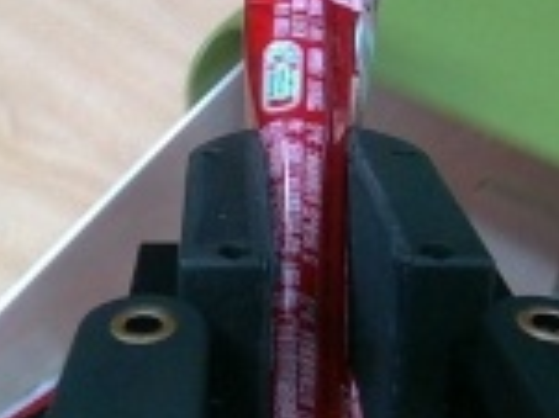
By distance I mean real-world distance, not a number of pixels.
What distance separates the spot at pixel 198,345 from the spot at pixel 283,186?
around 0.036 metres
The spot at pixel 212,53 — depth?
around 0.192 metres
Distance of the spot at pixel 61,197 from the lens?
around 0.329 metres
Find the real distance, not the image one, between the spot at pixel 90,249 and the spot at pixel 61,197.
around 0.158 metres
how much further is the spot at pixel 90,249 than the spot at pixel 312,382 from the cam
around 0.087 metres
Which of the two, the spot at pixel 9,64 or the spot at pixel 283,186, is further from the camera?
the spot at pixel 9,64
